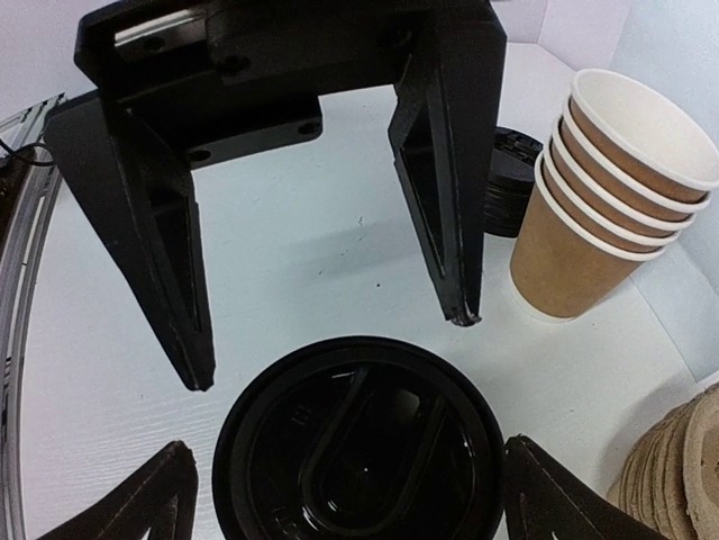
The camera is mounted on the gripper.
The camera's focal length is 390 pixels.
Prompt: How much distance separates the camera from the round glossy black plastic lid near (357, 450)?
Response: 9.7 cm

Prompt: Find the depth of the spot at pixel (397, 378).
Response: 10.7 cm

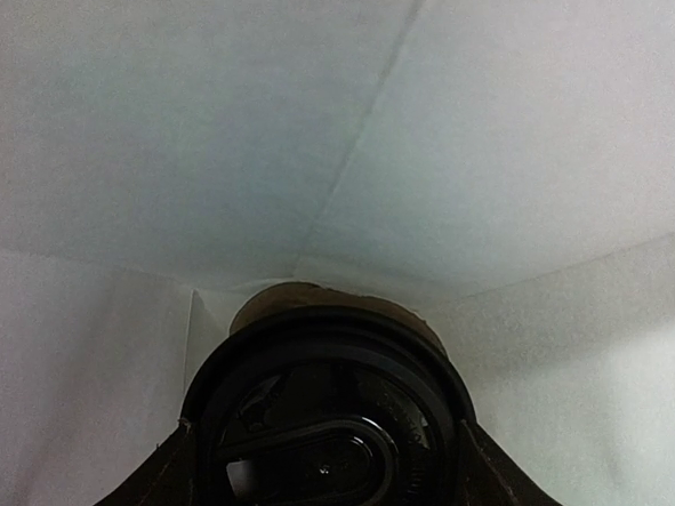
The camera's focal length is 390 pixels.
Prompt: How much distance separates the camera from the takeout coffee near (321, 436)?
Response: 9.0 cm

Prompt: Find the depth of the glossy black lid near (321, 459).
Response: 8.9 cm

